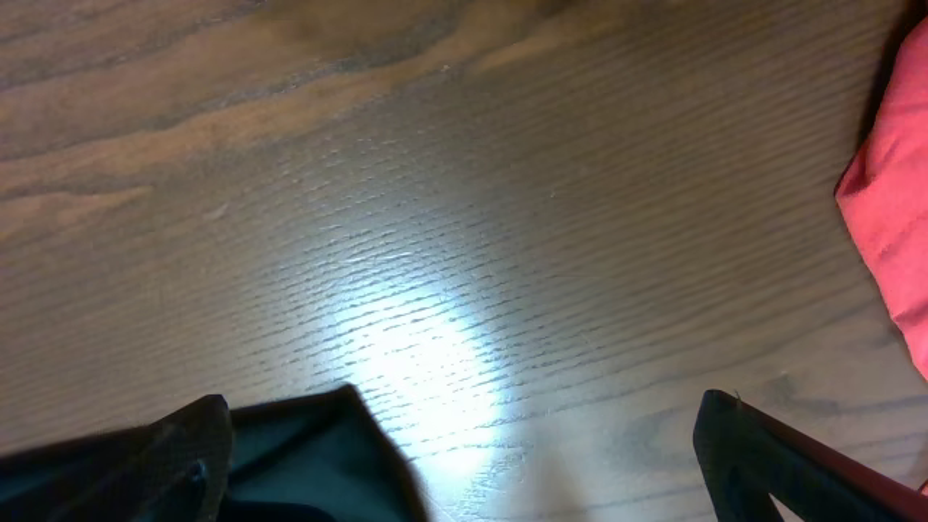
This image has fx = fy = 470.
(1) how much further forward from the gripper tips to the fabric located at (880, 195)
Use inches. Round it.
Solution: 5
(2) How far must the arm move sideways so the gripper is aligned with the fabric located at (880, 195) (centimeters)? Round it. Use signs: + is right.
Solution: +18
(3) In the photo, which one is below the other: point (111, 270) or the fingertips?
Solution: the fingertips
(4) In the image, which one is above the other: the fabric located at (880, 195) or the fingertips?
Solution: the fabric located at (880, 195)
